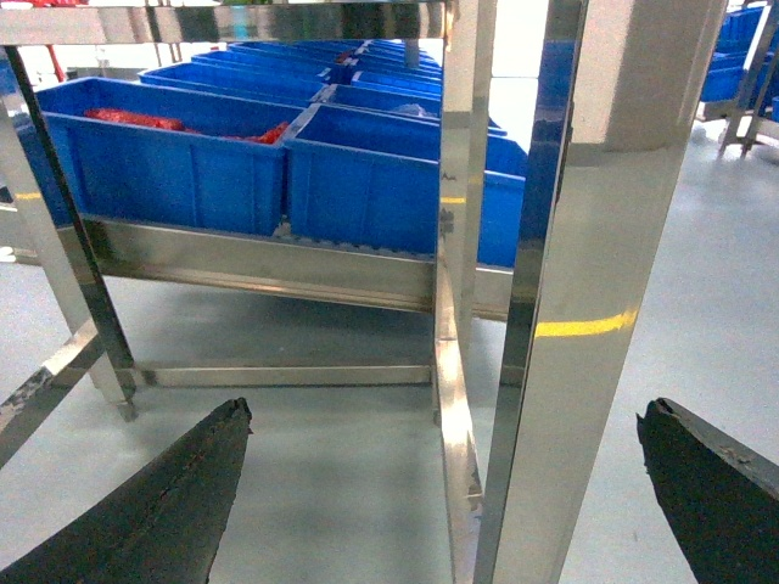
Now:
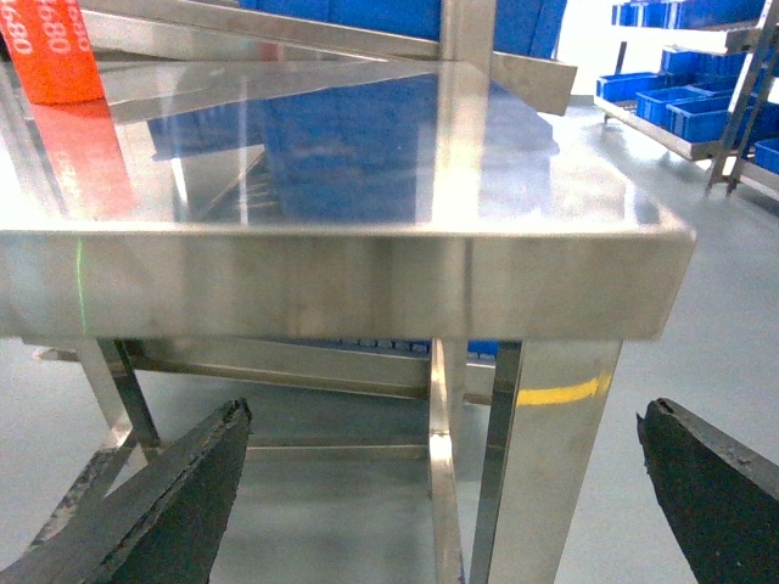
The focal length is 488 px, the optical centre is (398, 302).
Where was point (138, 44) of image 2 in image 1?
out of view
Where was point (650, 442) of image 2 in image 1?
on the gripper
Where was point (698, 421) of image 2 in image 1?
on the gripper
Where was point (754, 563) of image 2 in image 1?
on the gripper
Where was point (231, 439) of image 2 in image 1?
on the gripper
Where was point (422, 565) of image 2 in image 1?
[428, 486]
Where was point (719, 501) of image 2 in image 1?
on the gripper
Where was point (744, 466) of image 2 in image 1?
on the gripper
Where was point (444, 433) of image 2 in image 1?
[453, 337]
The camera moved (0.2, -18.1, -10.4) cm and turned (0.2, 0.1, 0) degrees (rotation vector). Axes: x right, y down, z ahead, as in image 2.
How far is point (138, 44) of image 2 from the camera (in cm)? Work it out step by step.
In image 1: out of view, so can't triangulate
Depth by eye ≈ 66.0 cm
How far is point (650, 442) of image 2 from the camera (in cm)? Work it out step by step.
In image 1: it moves with the camera, so can't triangulate
Depth by eye ≈ 9.7 cm
